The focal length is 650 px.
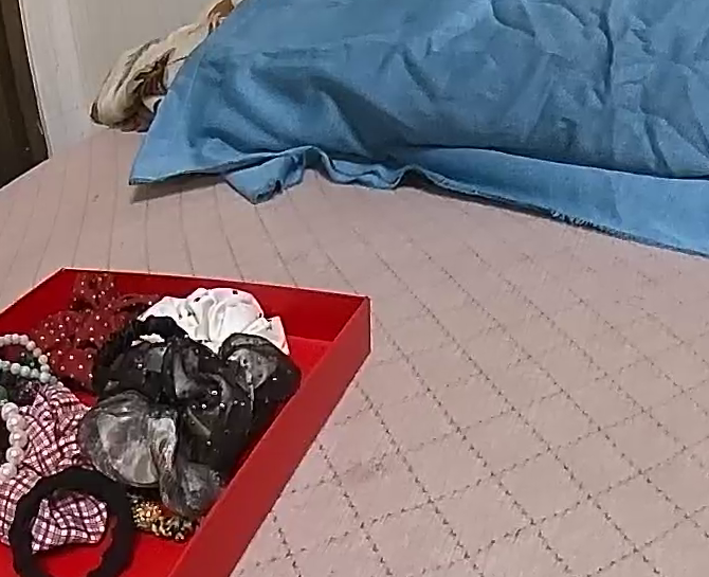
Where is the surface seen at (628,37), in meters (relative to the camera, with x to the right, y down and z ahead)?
(0.231, -0.240, 0.518)

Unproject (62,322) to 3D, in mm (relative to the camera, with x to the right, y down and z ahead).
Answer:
(-183, 12, 383)

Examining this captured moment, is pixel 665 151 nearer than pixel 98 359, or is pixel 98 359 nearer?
pixel 98 359

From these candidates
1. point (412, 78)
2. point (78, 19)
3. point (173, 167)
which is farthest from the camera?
point (78, 19)

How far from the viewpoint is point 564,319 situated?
0.399 m

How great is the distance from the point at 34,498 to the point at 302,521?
0.381ft

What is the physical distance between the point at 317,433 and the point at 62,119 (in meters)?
1.191

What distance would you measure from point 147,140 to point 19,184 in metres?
0.242

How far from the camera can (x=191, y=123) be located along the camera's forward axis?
0.724 metres

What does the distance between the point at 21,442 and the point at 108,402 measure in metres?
0.053

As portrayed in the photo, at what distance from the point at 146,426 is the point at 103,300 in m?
0.161

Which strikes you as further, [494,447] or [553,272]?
[553,272]

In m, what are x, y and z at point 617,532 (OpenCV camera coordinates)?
(0.112, 0.099, 0.245)

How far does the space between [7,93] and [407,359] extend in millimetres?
1158

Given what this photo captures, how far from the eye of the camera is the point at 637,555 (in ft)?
0.763

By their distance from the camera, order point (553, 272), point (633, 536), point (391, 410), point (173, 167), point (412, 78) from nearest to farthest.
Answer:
point (633, 536) < point (391, 410) < point (553, 272) < point (412, 78) < point (173, 167)

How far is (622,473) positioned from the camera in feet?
0.904

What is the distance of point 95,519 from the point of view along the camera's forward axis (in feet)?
0.817

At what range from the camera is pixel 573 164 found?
0.576 m

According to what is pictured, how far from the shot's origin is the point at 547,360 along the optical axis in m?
0.359

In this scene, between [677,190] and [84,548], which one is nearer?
[84,548]

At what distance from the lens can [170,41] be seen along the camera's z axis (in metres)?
0.879

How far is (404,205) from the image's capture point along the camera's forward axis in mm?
586
